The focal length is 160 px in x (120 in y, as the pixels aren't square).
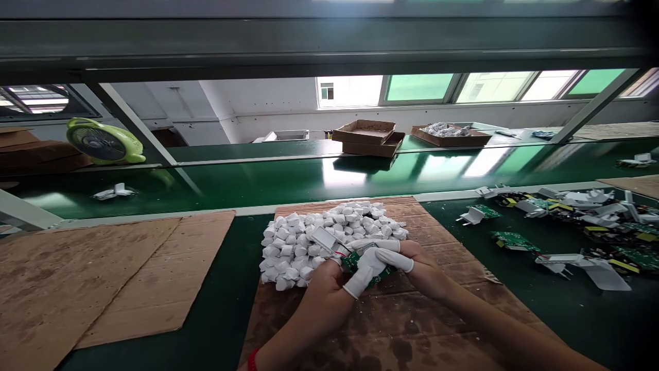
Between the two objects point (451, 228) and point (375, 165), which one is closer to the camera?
point (451, 228)

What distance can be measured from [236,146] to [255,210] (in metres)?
1.664

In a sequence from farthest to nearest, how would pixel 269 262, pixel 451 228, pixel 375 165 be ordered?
1. pixel 375 165
2. pixel 451 228
3. pixel 269 262

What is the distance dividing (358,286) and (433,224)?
0.955ft

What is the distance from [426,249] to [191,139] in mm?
2263

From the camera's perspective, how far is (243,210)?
0.437 m

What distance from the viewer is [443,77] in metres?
1.875

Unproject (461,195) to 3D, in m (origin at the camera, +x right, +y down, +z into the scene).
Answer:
(0.398, 0.044, 0.474)

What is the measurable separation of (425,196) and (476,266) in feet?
0.793

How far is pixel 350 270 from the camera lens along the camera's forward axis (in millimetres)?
192

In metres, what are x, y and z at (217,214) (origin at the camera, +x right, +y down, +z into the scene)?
(-0.282, 0.104, 0.417)

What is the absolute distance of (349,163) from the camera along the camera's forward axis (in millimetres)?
831

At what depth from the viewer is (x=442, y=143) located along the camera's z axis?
88.2 cm

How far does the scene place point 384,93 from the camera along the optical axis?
74.26 inches

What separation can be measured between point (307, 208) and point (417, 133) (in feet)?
3.496

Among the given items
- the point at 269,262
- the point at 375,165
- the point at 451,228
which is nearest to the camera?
the point at 269,262

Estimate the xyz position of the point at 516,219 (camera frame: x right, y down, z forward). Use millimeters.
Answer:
(459, 112, 389)

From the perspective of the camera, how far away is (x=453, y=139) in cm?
86.6

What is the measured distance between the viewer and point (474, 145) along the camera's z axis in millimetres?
873

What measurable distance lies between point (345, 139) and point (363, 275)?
735mm

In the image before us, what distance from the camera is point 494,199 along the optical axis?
1.476 ft

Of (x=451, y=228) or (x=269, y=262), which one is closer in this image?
(x=269, y=262)

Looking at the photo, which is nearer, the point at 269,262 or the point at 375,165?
the point at 269,262
